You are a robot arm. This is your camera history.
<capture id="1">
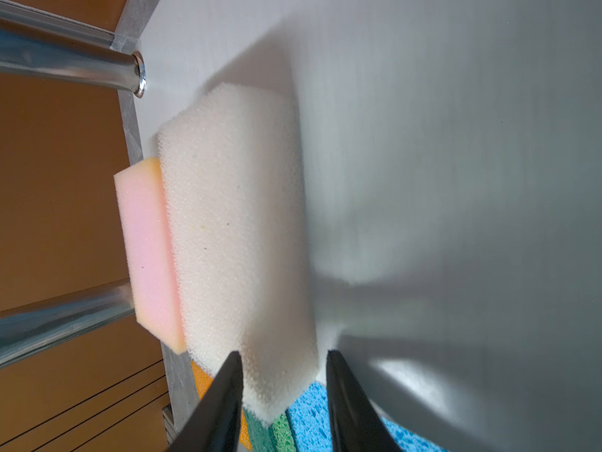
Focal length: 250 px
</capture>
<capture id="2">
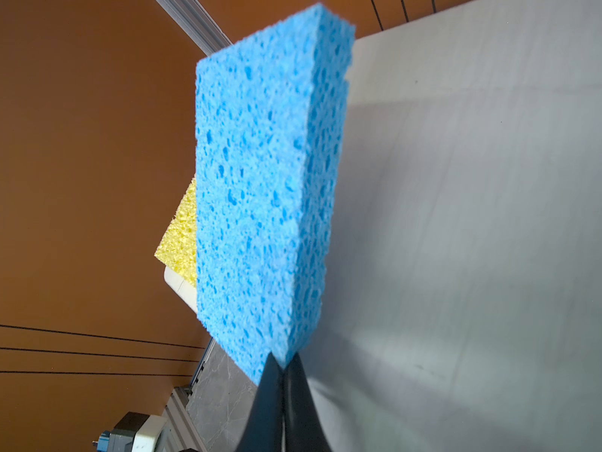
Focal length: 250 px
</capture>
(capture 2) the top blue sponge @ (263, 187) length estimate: 11.2 cm
